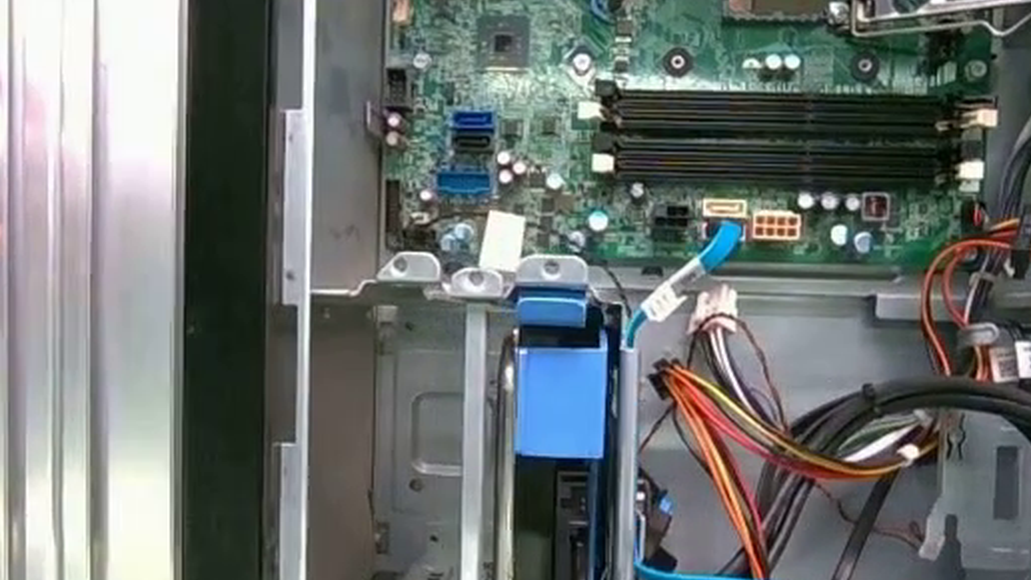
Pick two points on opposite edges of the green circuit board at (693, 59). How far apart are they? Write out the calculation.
Physical span ~ 24.4 cm
Endpoints: (388, 55), (989, 64)
Span in the image = sqrt((989 - 388)**2 + (64 - 55)**2) = 601 px
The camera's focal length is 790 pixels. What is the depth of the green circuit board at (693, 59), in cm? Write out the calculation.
Distance = focal length * physical span / span in the image = 790 * 24.4 / 601 = 32.1 cm
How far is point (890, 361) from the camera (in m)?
0.333
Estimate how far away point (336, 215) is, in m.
0.285
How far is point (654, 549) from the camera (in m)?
0.323
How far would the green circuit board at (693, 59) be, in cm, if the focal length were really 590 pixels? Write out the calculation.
Distance = focal length * physical span / span in the image = 590 * 24.4 / 601 = 24.0 cm
